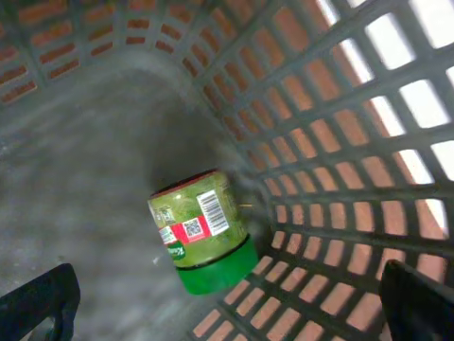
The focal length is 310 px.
Relative to the jaws, the side-to-side position of the small jar @ <198, 227> is 23 millimetres left.
Ignoring sideways offset, the small jar @ <198, 227> is ahead of the fingertips along the gripper's pointing direction by 105 millimetres.
